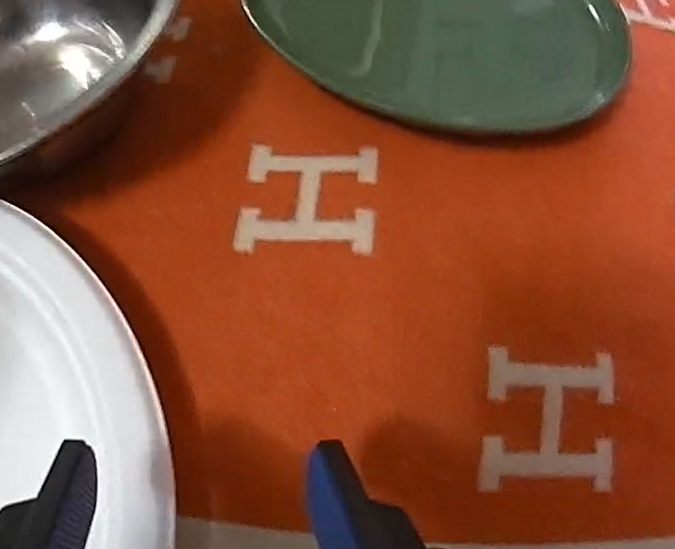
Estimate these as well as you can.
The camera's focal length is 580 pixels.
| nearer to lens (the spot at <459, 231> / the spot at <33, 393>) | spot at <33, 393> |
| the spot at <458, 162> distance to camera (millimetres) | 204 |
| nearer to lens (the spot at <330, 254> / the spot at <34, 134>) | spot at <34, 134> |
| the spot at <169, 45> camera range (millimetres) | 230 |
